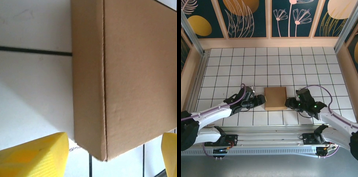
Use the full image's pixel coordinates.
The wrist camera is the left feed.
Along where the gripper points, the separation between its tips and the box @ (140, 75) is 7.4 centimetres.
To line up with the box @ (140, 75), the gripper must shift right.
